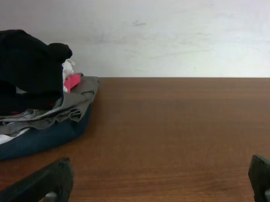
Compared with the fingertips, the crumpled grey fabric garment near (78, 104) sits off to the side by 15.8 cm left.
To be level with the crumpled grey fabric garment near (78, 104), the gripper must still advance 23.4 cm.
